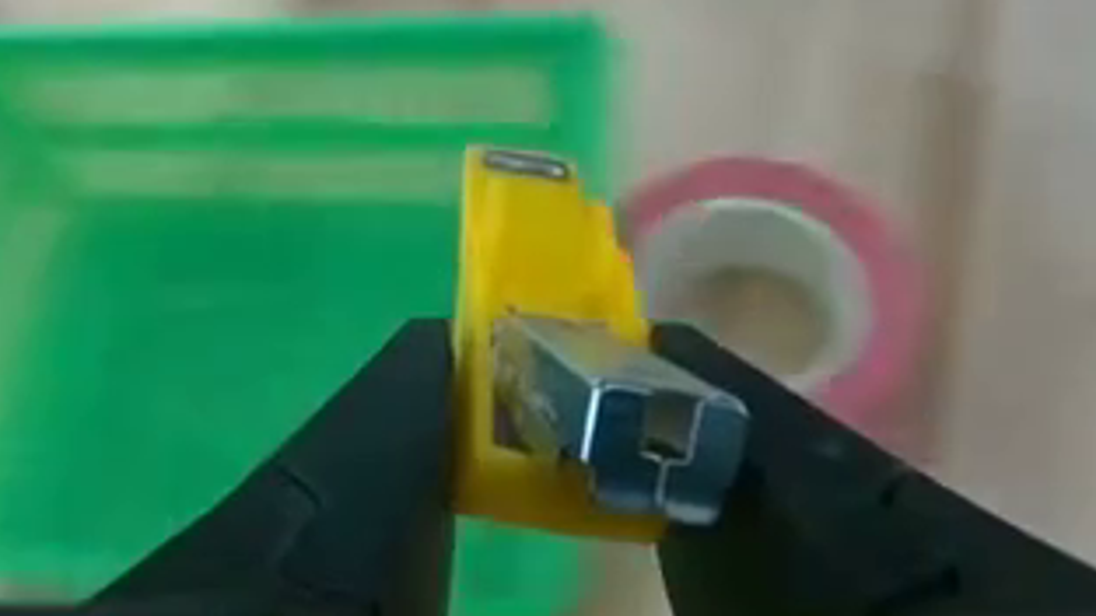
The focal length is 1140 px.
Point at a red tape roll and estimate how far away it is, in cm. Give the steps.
Pixel: (744, 215)
Edge pixels: (639, 192), (916, 343)
Size in pixels = sqrt((916 - 639)^2 + (343 - 192)^2) = 315 px
Real size: about 5.9 cm
Depth = focal length * real size / size in pixels = 1140 * 5.9 / 315 = 21.4 cm
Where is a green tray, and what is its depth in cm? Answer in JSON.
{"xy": [145, 236], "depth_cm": 27.6}
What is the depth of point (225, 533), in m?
0.067
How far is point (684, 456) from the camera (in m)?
0.076
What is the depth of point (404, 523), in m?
0.070
